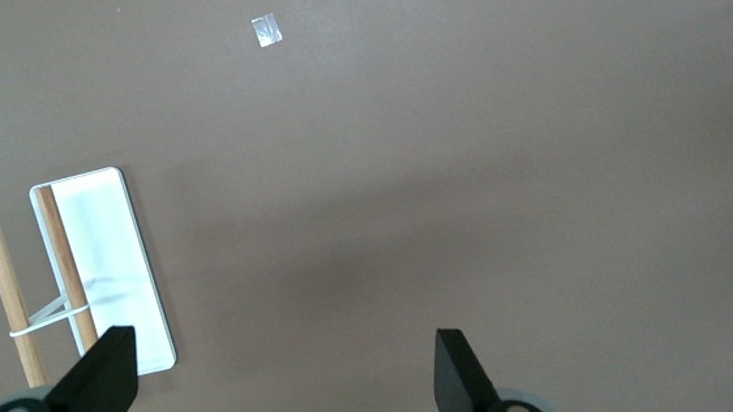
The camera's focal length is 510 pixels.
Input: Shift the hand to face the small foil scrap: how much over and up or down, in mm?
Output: Left: 45 mm, up: 152 mm
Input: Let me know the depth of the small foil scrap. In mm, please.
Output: Approximately 537 mm
